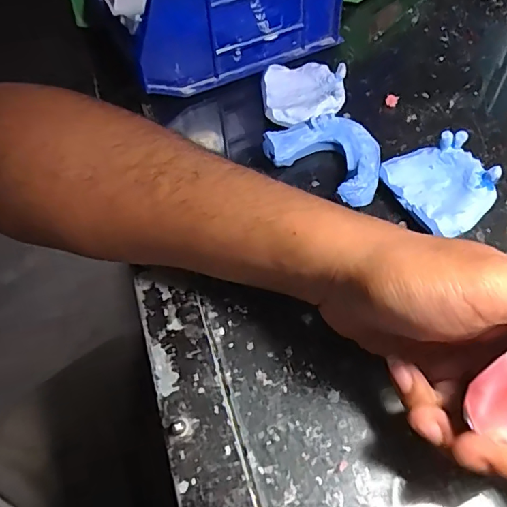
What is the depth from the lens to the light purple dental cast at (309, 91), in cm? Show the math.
Edge pixels: (262, 95), (345, 95)
Actual span across the view ≈ 6.1 cm
Span in the image = 345 − 262 = 83 px
Focal length ≈ 500 px
Depth = focal length × actual span / span in the image = 500 × 6.1 / 83 = 36.7 cm
